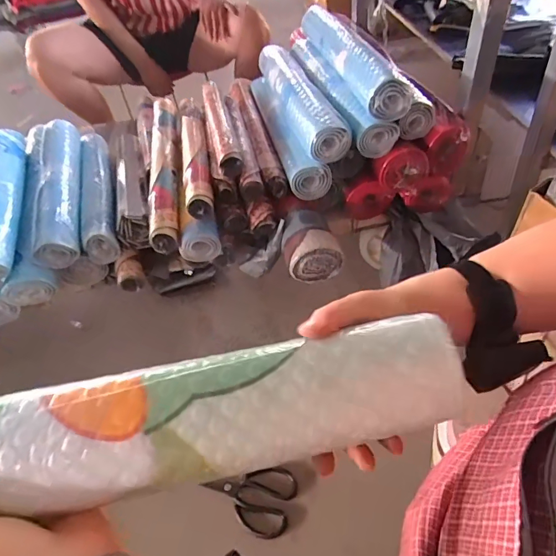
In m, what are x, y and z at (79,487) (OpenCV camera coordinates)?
(-0.123, 0.130, 0.277)

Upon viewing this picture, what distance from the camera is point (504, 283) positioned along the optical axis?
0.353 meters

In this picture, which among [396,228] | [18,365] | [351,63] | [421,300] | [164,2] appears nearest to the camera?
[421,300]

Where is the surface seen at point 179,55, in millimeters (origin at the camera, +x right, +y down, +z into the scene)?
(-380, -863, 1657)

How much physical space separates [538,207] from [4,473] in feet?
2.403

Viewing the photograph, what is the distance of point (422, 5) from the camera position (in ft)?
4.900

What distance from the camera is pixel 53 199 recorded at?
2.755ft

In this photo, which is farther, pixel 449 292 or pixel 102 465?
pixel 449 292

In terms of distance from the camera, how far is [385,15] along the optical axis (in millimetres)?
1942

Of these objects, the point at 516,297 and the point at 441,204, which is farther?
the point at 441,204

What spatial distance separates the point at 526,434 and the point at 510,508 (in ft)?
0.190

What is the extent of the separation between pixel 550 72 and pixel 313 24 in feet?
1.745

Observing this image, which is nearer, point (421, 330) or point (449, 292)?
point (421, 330)

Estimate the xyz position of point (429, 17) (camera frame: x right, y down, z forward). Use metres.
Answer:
(0.568, -0.974, 1.532)

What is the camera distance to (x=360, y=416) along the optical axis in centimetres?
27.9

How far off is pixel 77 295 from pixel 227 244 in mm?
561

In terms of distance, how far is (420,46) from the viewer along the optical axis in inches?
83.92

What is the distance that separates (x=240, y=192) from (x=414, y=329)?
570mm

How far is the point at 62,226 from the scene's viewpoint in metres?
0.788

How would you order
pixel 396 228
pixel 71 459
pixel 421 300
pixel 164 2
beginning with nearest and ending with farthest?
pixel 71 459
pixel 421 300
pixel 396 228
pixel 164 2

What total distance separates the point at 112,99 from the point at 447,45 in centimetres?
126.1

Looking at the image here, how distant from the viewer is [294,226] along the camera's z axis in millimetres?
794

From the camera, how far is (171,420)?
0.277 m
